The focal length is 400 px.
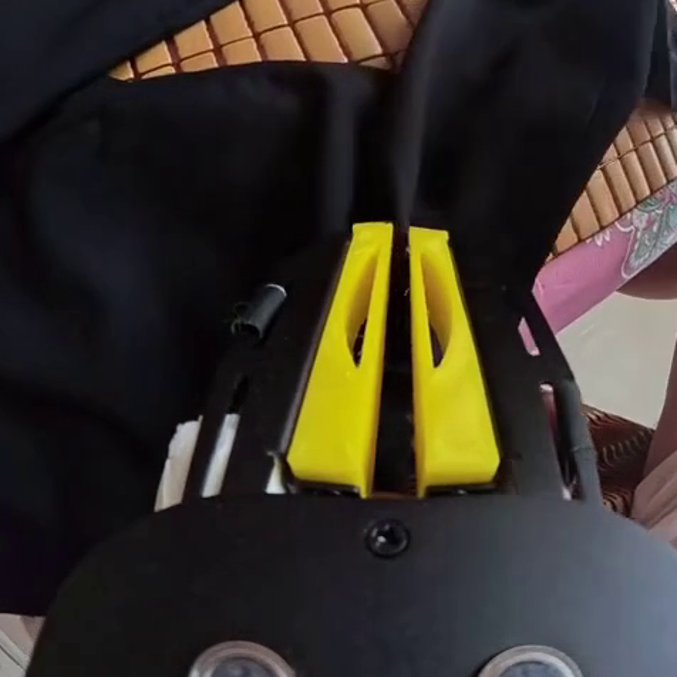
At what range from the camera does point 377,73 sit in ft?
0.707

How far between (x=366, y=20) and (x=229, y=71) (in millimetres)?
111

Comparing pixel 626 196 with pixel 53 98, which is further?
pixel 626 196

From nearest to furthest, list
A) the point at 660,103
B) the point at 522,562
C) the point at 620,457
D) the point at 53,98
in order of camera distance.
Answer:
the point at 522,562
the point at 53,98
the point at 660,103
the point at 620,457

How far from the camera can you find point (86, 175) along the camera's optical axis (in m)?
0.196

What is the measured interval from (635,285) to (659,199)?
29.0 centimetres

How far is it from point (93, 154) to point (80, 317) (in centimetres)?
9.2

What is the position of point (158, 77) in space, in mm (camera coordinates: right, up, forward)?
(-111, 141, 188)

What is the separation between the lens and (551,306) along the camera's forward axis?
29.4cm

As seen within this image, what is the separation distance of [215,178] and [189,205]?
0.021 metres

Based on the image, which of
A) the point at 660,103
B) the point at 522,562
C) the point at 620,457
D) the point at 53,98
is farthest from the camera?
the point at 620,457

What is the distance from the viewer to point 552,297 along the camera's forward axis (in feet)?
0.946

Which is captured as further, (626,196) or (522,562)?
(626,196)

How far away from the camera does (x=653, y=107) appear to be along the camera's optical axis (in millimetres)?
257

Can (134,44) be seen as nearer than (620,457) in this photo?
Yes

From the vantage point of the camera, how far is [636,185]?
10.53 inches

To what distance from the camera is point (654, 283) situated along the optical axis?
1.558ft

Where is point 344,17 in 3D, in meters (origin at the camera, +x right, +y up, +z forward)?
(-0.003, 0.215, 0.215)

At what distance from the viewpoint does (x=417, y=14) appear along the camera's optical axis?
22.0cm

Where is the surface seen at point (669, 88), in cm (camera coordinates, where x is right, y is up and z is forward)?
(30.5, 21.2, 23.4)

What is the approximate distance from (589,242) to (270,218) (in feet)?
0.793

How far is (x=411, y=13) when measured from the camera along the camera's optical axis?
0.220 meters
